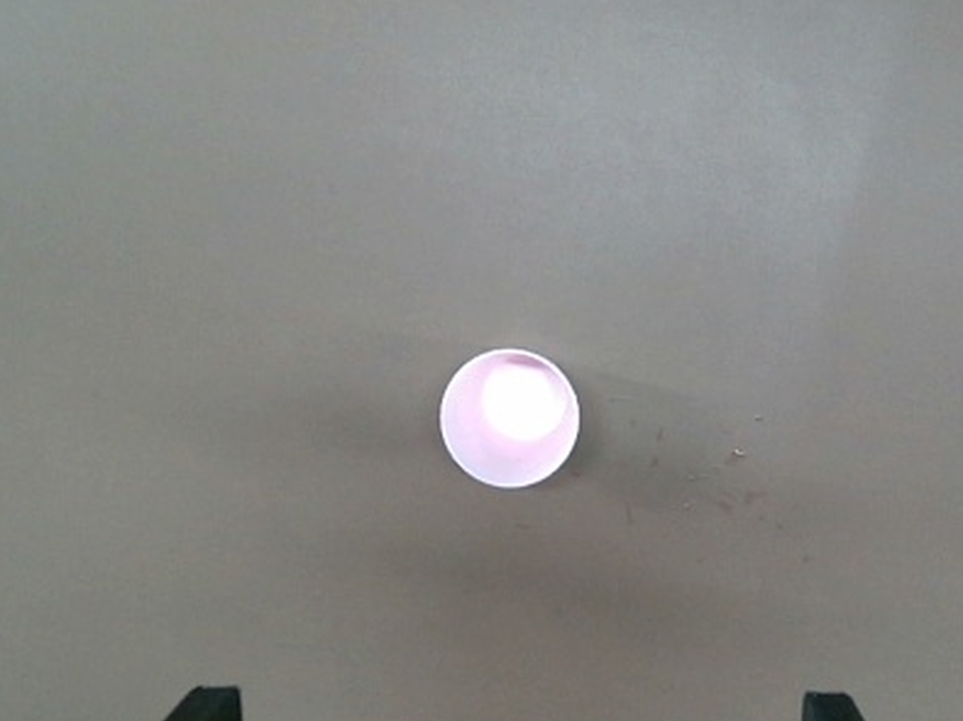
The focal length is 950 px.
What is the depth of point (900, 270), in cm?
58.6
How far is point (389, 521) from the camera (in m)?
0.61
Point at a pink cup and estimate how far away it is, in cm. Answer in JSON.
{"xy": [512, 416], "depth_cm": 59.5}
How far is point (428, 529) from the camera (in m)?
0.61
